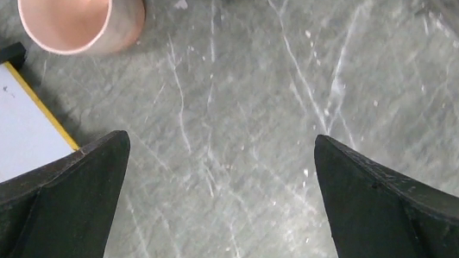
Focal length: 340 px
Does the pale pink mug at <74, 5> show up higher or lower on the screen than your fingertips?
higher
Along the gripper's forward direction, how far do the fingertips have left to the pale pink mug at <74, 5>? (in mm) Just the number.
218
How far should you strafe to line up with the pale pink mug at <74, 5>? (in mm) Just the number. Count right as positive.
-160
